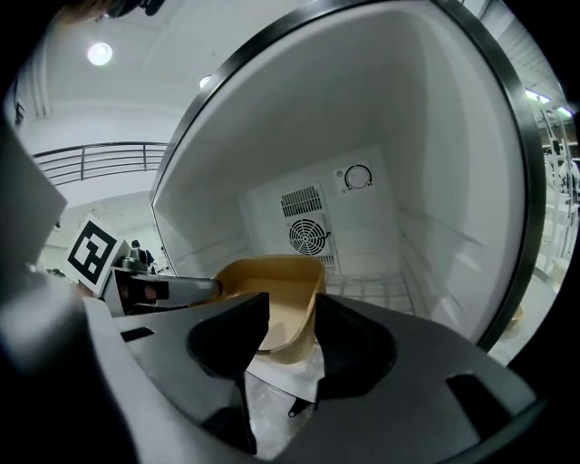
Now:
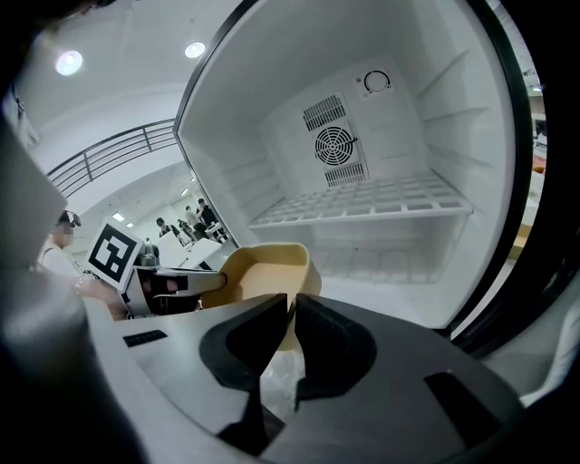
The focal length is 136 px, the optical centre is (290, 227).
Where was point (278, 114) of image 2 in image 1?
[258, 193]
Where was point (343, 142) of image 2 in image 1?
[315, 236]
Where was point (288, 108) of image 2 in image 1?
[267, 189]
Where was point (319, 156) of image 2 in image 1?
[292, 244]
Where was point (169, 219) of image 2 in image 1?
[147, 243]
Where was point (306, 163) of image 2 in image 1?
[280, 247]
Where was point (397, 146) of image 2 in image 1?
[369, 245]
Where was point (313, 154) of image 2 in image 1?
[286, 241]
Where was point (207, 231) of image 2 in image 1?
hidden
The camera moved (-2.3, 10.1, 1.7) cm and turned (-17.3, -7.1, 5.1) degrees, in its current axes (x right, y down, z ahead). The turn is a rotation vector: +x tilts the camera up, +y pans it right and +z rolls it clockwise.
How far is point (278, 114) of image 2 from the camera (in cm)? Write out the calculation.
Match in image 1: (258, 193)
Lens distortion: too large to triangulate
Depth ≈ 27.1 cm
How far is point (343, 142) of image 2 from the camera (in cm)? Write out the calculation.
Match in image 1: (315, 236)
Lens distortion: too large to triangulate
Depth ≈ 23.5 cm
